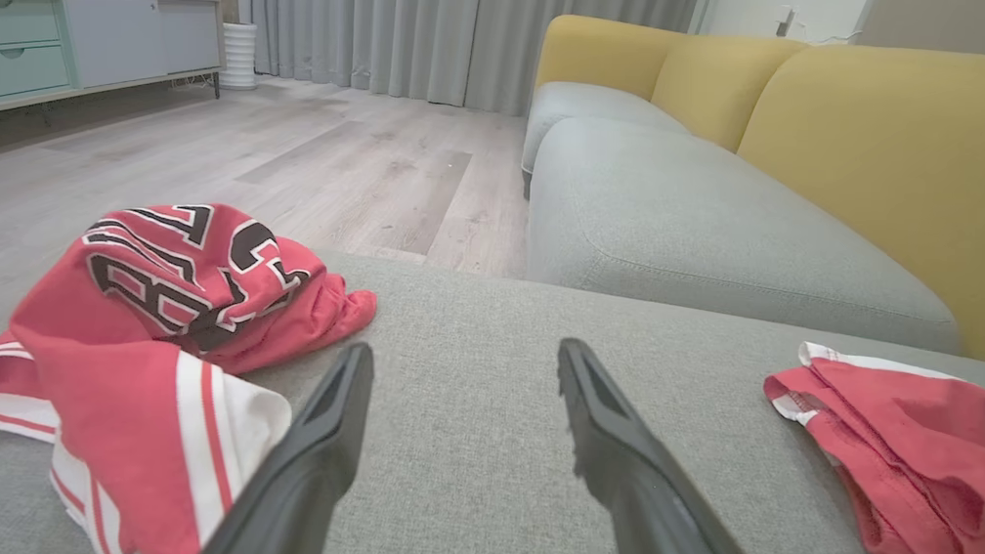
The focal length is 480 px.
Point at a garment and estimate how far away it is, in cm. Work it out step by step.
Pixel: (182, 299)
Edges: (56, 490), (254, 220)
Size in pixels = sqrt((254 - 56)^2 + (490 - 220)^2) = 335 px
Physical size: about 15.8 cm
Depth = focal length * physical size / size in pixels = 480 * 15.8 / 335 = 22.6 cm
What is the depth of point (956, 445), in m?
0.232
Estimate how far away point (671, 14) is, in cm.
312.9
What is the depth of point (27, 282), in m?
0.954
